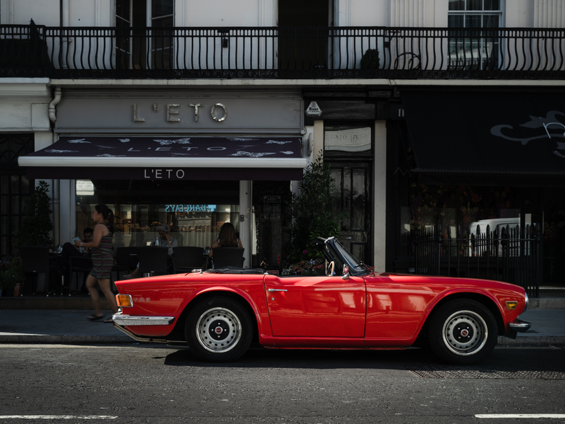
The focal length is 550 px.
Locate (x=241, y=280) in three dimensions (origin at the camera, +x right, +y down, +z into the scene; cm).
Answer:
(-45, 74, 591)

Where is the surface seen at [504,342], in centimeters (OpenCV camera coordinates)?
(299, 176, 744)

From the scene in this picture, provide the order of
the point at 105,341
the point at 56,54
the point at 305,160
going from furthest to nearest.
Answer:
the point at 56,54, the point at 305,160, the point at 105,341

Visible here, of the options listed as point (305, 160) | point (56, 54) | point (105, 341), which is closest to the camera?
point (105, 341)

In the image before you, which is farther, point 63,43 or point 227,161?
point 63,43

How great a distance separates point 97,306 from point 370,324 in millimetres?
4700

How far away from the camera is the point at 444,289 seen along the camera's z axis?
5.86m

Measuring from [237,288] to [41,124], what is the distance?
8.40 metres

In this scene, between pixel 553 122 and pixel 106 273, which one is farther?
pixel 553 122

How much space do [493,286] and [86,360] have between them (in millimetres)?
4534

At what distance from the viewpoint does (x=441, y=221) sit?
12635 mm

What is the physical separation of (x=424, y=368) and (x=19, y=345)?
16.6ft

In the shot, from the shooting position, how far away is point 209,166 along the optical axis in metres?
10.4

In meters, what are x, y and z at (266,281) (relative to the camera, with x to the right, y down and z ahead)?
(-0.17, 0.75, 5.89)

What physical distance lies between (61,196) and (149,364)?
7635 millimetres

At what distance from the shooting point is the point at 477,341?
593 cm

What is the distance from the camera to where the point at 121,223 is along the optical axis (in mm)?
12431

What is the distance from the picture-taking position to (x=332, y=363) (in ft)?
19.6

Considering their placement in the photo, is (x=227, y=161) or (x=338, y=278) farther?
(x=227, y=161)

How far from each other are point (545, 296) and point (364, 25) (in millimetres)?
6969

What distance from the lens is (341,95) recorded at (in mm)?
12165

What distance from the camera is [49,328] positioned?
7892 millimetres

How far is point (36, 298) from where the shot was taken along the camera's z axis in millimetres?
9815
